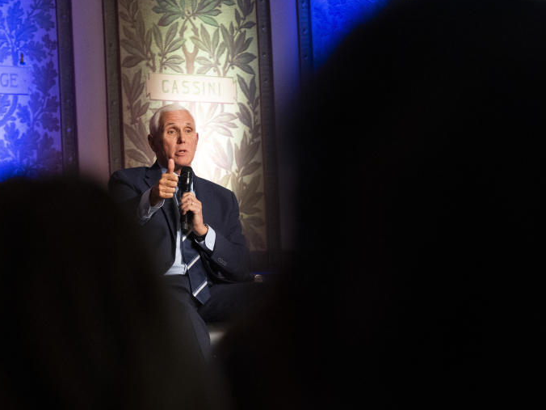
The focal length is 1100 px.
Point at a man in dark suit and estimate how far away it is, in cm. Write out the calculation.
Position in the image: (165, 211)
Edges: (153, 116), (208, 352)
Apparent span = √((208 − 153)² + (352 − 116)²) = 242 px
Actual span ≈ 89.4 cm
Distance = focal length × actual span / apparent span = 1100 × 89.4 / 242 = 406.4 cm
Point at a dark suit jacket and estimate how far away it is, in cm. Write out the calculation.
Position in the image: (169, 222)
Edges: (112, 174), (248, 261)
Apparent span = √((248 − 112)² + (261 − 174)²) = 161 px
Actual span ≈ 60.4 cm
Distance = focal length × actual span / apparent span = 1100 × 60.4 / 161 = 412.7 cm
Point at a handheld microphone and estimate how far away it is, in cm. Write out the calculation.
Position in the image: (182, 190)
Edges: (185, 166), (186, 234)
Apparent span = √((186 − 185)² + (234 − 166)²) = 68 px
Actual span ≈ 24.7 cm
Distance = focal length × actual span / apparent span = 1100 × 24.7 / 68 = 399.6 cm
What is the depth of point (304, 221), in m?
1.786
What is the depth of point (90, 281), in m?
1.996
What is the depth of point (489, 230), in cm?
176.8
